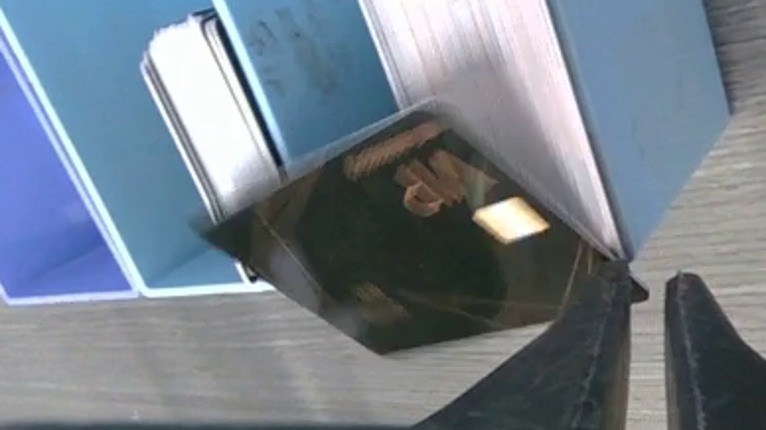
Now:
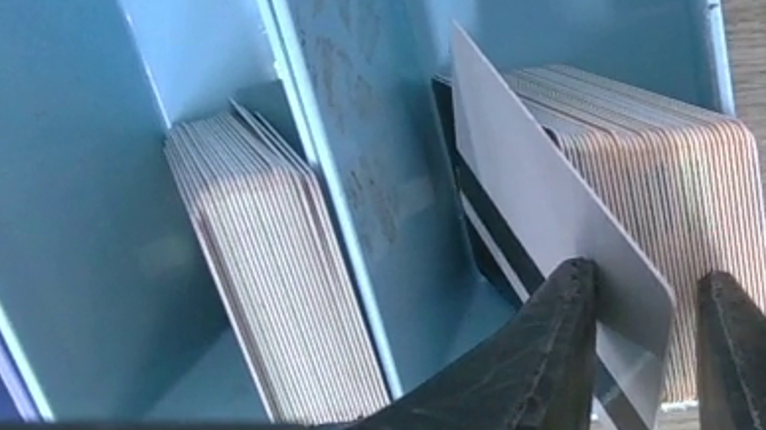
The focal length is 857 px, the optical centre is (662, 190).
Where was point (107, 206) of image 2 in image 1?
hidden
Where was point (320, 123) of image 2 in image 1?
moved
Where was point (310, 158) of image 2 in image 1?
moved
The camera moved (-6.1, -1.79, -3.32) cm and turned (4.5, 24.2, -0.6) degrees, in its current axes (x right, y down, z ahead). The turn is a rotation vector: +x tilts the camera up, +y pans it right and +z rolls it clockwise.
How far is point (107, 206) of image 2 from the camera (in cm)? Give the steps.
In image 1: hidden, so can't triangulate
Depth: about 19.4 cm
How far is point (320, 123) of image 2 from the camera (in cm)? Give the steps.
In image 1: it moved, so can't triangulate
Depth: about 15.3 cm
